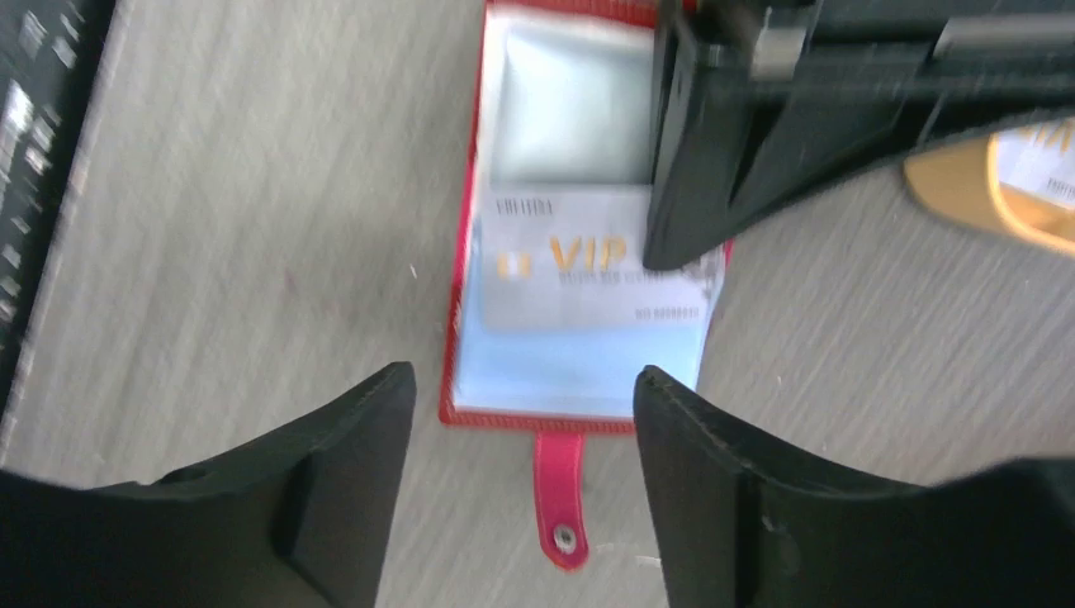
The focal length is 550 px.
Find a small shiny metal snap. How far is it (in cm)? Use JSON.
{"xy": [566, 538], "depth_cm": 21.6}
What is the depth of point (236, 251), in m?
0.185
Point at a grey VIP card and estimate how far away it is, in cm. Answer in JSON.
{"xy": [566, 278], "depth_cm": 19.5}
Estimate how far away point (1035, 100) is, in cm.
12.5
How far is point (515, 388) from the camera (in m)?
0.206
